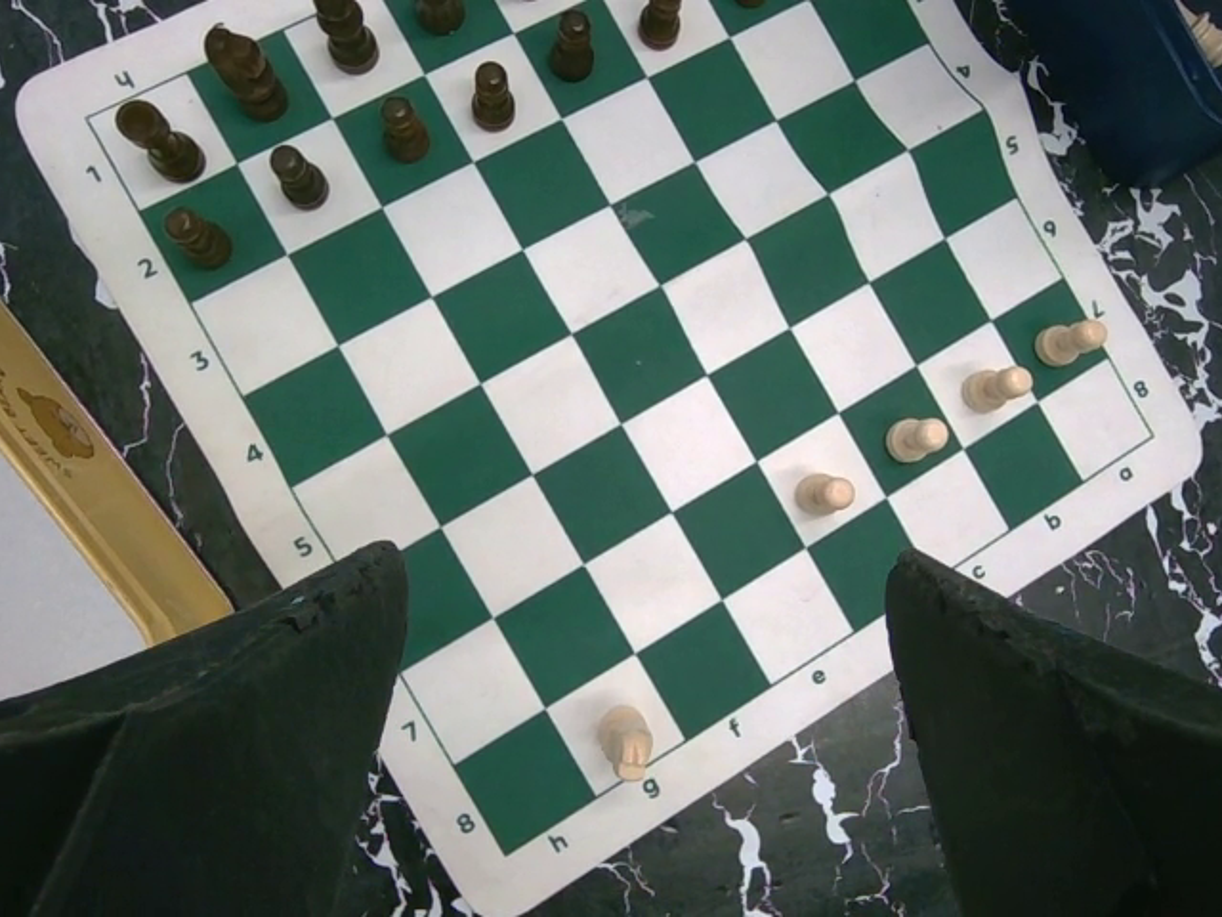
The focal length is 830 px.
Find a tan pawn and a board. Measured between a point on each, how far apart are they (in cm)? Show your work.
Tan pawn: pixel (1062, 342), depth ≈ 31.5 cm
Board: pixel (522, 363), depth ≈ 29.8 cm
Difference in the image plane ≈ 20.4 cm
Depth difference = 31.5 - 29.8 = 1.7 cm
Total distance = √(difference in the image plane² + depth difference²) = √(20.4² + 1.7²) = 20.5 cm
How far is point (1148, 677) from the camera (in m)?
0.088
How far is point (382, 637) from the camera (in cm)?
13.5
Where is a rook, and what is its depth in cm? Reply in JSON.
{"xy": [174, 151], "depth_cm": 27.6}
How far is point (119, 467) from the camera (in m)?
0.273
